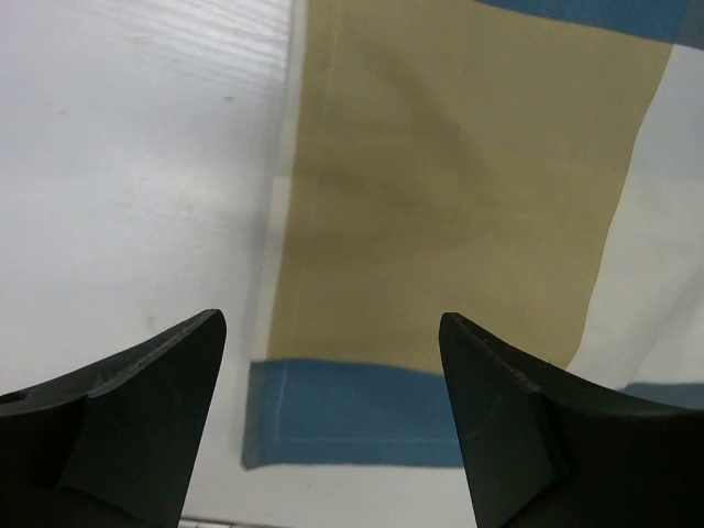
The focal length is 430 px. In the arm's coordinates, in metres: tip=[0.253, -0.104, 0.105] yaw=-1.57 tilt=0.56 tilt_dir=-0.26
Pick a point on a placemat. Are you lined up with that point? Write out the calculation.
Placemat: pixel (440, 198)
Where the gripper would land: (311, 247)
Offset right in the picture ≈ 0.069 m
Offset up in the picture ≈ 0.026 m
Picture right, in the arm's axes = (cos(yaw), sin(yaw)) = (cos(-1.57), sin(-1.57)) = (0.001, -1.000)
Picture up, in the arm's axes = (-sin(yaw), cos(yaw)) = (1.000, 0.001)
Move = offset right × picture right + offset up × picture up = 0.069 × (0.001, -1.000) + 0.026 × (1.000, 0.001) = (0.026, -0.069) m
New position = tip + move = (0.253, -0.104) + (0.026, -0.069) = (0.279, -0.173) m
Length of the move = √(0.026² + (-0.069)²) = 0.074 m
Lined up (within 0.02 m)? 0.074 ≥ 0.02, so no
